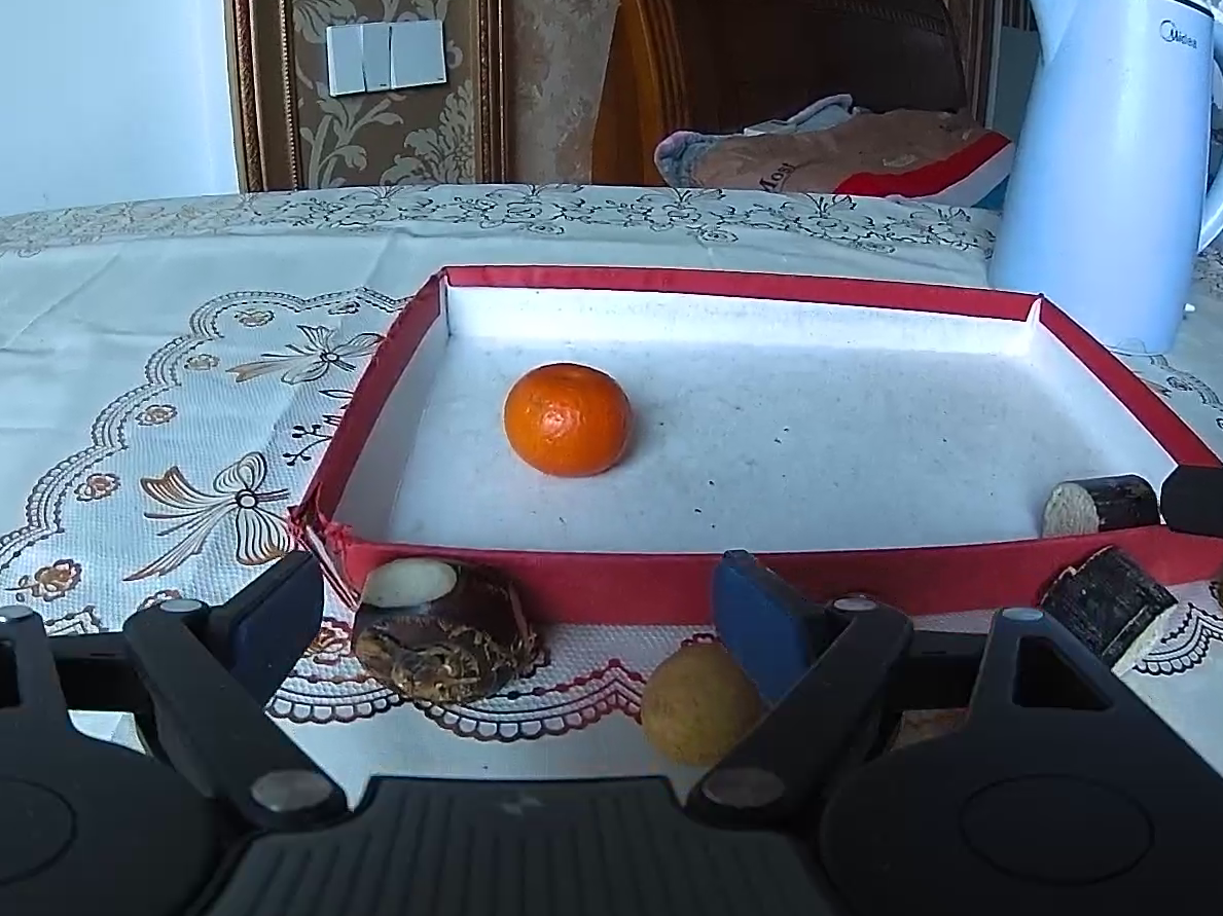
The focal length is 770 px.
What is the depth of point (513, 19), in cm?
109.5
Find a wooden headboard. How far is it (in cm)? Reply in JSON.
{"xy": [764, 55], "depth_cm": 136.8}
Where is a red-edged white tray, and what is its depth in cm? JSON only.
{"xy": [731, 285], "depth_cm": 35.1}
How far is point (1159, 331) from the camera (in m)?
0.359
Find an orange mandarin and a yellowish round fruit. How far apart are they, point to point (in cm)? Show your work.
Orange mandarin: pixel (566, 417), depth: about 25.3 cm
Yellowish round fruit: pixel (692, 705), depth: about 15.7 cm
Difference in the image plane: about 6.4 cm
Depth difference = 25.3 - 15.7 = 9.6 cm
Straight-line distance = sqrt(difference in the image plane^2 + depth difference^2) = sqrt(6.4^2 + 9.6^2) = 11.5 cm
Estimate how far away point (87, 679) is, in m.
0.083
